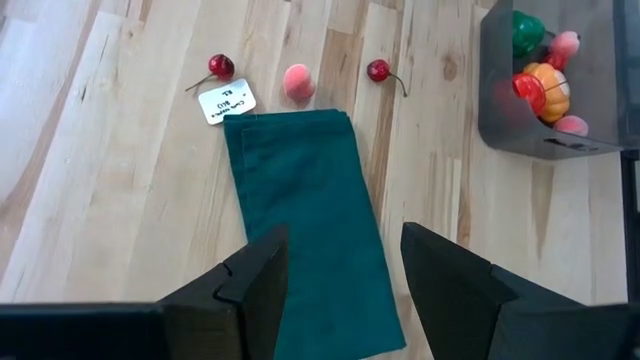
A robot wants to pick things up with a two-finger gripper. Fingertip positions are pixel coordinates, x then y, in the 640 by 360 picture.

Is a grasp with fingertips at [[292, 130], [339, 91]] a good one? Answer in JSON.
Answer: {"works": false, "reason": "misses"}

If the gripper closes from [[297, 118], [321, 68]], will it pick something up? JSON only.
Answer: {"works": false, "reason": "blocked"}

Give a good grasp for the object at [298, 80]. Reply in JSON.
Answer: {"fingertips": [[272, 80], [322, 97]]}

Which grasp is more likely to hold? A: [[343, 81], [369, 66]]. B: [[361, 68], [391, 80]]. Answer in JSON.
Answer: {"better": "B", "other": "finger_hits_object"}

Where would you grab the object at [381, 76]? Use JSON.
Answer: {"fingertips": [[359, 61], [392, 86]]}

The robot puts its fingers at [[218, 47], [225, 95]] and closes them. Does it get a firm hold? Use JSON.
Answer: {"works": true}

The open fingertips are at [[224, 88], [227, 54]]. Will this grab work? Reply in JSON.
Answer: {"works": true}

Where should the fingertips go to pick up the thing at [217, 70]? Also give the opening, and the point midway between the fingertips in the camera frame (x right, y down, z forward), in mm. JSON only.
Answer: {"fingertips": [[221, 52], [222, 89]], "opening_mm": 40, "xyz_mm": [-100, -112, 321]}

